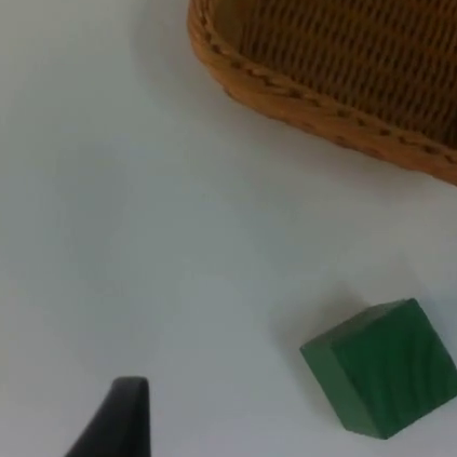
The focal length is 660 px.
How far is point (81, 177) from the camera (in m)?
0.360
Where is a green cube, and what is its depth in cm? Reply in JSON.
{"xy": [382, 370], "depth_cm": 30.3}
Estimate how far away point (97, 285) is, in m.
0.349
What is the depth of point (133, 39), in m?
0.380
